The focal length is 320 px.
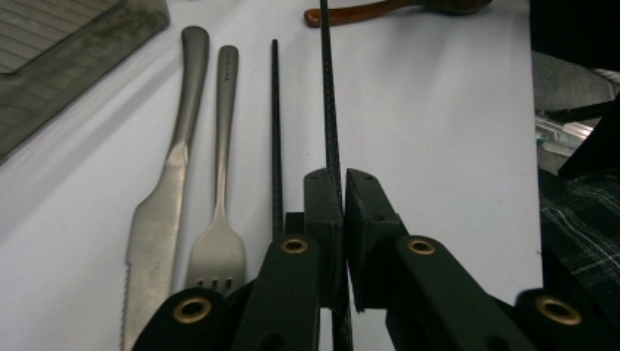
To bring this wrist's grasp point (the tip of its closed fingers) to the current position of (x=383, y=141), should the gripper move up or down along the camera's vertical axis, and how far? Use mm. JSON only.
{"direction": "up", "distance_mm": 28}

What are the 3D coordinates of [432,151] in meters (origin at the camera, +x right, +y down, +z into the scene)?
(0.073, -0.014, 0.190)

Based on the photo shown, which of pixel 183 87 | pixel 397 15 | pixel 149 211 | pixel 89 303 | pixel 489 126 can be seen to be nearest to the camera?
pixel 89 303

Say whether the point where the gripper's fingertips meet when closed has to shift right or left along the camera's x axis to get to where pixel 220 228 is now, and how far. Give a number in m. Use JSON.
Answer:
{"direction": "left", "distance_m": 0.051}

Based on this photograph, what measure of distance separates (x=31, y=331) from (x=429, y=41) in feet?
0.950

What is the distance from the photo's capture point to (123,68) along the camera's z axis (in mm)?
195

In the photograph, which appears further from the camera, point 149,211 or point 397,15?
point 397,15

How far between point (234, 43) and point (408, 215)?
0.163 m

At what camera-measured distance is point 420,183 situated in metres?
0.176

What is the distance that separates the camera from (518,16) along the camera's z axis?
28.8 centimetres

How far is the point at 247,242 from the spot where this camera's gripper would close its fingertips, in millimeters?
56

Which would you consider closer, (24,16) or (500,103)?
(24,16)

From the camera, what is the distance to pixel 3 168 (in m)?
0.151

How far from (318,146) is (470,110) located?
0.112 meters

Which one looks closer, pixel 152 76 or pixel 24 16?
pixel 24 16

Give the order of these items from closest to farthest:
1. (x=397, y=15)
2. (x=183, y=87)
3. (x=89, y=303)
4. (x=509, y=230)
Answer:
(x=89, y=303)
(x=509, y=230)
(x=183, y=87)
(x=397, y=15)

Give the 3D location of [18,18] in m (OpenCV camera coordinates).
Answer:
(-0.125, -0.067, 0.135)

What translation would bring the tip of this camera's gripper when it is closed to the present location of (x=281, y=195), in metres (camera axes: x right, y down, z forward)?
(-0.024, 0.002, 0.047)

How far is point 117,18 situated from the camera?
18.0cm

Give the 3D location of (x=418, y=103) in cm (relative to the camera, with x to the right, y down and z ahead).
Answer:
(7.2, -4.8, 21.1)

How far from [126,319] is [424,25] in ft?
0.924

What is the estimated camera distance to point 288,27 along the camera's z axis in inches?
9.35

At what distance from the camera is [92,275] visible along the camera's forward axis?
131mm

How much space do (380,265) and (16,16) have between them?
177 millimetres

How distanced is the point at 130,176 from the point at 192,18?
13.6 centimetres

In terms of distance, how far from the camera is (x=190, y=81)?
19.0 cm

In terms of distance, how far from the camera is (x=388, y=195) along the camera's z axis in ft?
0.557
